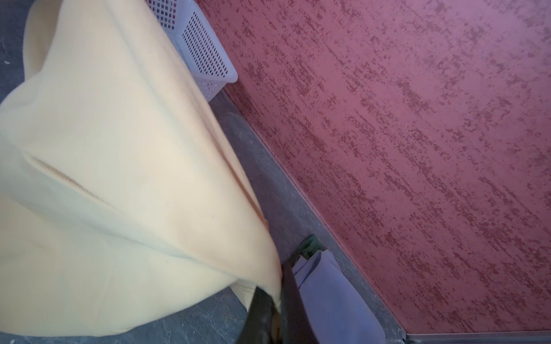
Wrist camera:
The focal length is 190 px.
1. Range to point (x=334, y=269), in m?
0.374
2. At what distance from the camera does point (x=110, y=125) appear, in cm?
8.0
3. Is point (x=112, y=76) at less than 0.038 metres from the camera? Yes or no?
No.
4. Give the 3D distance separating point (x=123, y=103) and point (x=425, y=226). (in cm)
51.6
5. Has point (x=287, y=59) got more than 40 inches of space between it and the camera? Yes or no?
No.
